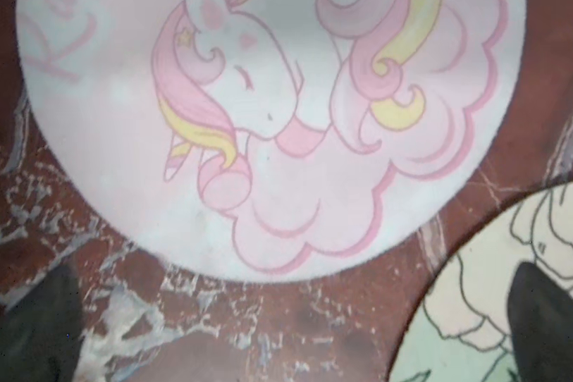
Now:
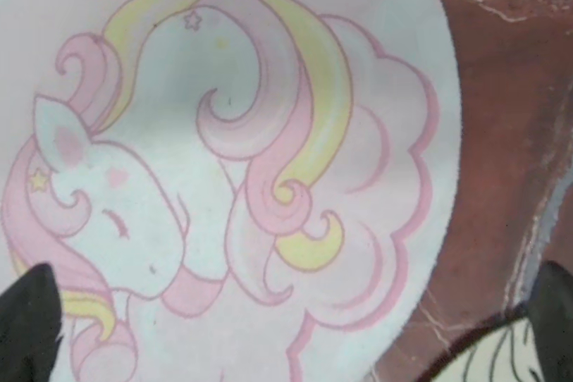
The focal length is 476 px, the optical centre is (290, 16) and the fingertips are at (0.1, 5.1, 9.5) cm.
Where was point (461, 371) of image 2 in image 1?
[509, 221]
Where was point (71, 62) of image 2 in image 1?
out of view
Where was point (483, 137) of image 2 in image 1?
[540, 42]
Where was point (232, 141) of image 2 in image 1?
[343, 23]
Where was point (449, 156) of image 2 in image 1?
[513, 54]
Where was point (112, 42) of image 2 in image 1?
out of view
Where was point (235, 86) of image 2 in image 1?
out of view
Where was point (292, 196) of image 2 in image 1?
[386, 70]
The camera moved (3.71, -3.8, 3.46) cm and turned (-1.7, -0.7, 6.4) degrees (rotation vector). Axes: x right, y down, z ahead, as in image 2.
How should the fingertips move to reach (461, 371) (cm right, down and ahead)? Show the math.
Match in image 1: (509, 221)
Lens distortion: small
With the camera's turn undone = (509, 221) rotated by (1.7, 0.7, -6.4) degrees = (534, 180)
Parallax in y = 180 - 371 = -191 px
Pixels from centre = 180 - 16 = 164 px
Depth = (focal length · move down - pixels from centre · move ahead) / parallax = (476 · (-3.8) - 164 · 3.46) / (-191) = (-1808.8 - 567.44) / (-191) = -2376.24 / (-191) = 12.4 cm
Right of the camera ≈ 4.5 cm
Down from the camera ≈ 8.6 cm
From the fingertips = (right, down, depth) - fingertips = (4.5, 8.6, 12.4) - (0.1, 5.1, 9.5) = (4.4, 3.5, 2.9) cm
Would the fingertips close on that exact spot? no
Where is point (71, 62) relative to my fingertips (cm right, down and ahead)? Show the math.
Match in image 1: out of view, so can't triangulate
Estimated depth ≈ 13.9 cm
Right of the camera = (x - centre x) · depth / focal length = (71 - 290) · 13.9 / 476 = -6.4 cm
Down from the camera = (y - centre y) · depth / focal length = (62 - 16) · 13.9 / 476 = 1.3 cm
From the fingertips = (right, down, depth) - fingertips = (-6.4, 1.3, 13.9) - (0.1, 5.1, 9.5) = (-6.5, -3.8, 4.4) cm
Would the fingertips close on that exact spot? no
